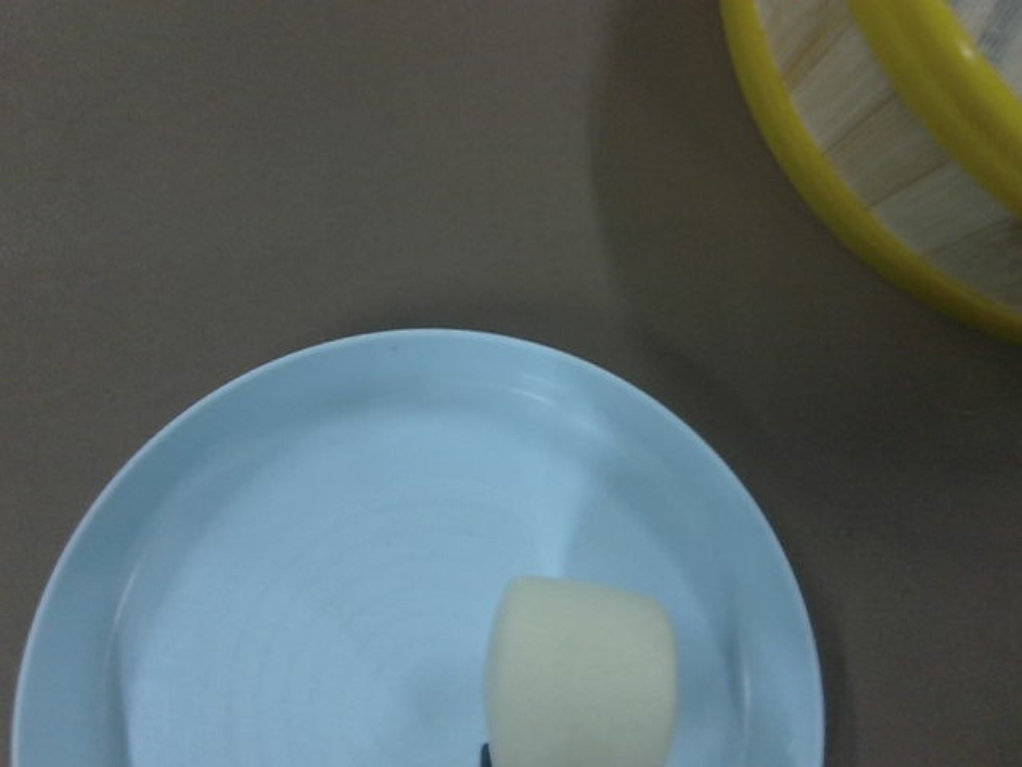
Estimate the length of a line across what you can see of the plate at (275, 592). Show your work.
True span ≈ 16.5 cm
Opposite edges: (66, 548), (780, 548)
Apparent span = 780 − 66 = 714 px
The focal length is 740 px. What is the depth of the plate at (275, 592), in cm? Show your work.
Depth = focal length × true span ÷ apparent span = 740 × 16.5 ÷ 714 = 17.1 cm
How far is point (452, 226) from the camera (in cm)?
20.2
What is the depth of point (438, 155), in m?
0.203
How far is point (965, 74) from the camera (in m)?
0.140
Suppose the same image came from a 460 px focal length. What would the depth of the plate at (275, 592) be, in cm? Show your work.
Depth = focal length × true span ÷ apparent span = 460 × 16.5 ÷ 714 = 10.6 cm
